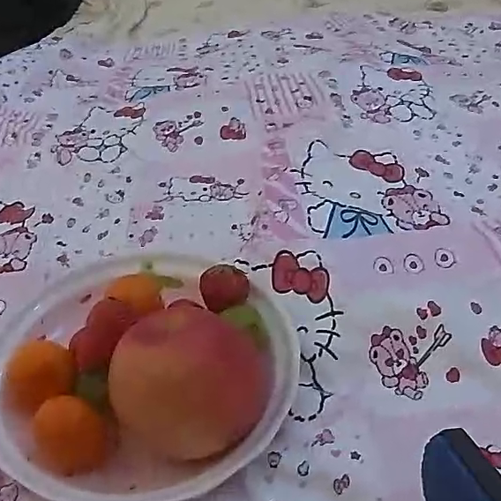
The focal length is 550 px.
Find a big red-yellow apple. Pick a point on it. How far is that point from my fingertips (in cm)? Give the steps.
Where the fingertips would meet: pixel (203, 430), depth ~ 12.9 cm
Big red-yellow apple: pixel (187, 392), depth ~ 25.5 cm
Ahead = object depth - fingertip depth = 25.5 - 12.9 = 12.6 cm
Right of the fingertips ~ -0.7 cm
Down from the fingertips ~ 1.7 cm
Straight-line distance = sqrt(ahead**2 + right**2 + down**2) = sqrt(12.6**2 + (-0.7)**2 + 1.7**2) = 12.7 cm
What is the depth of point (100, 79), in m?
0.73
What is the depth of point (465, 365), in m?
0.29
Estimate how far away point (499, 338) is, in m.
0.29
